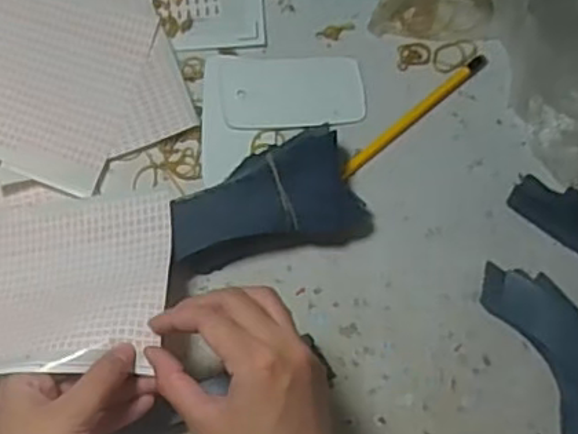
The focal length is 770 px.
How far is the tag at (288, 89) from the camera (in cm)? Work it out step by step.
Endpoints: (217, 93), (364, 93)
True size ≈ 10.6 cm
Size in pixels = 364 - 217 = 147 px
Distance from the camera = focal length * true size / size in pixels = 770 * 10.6 / 147 = 55.5 cm
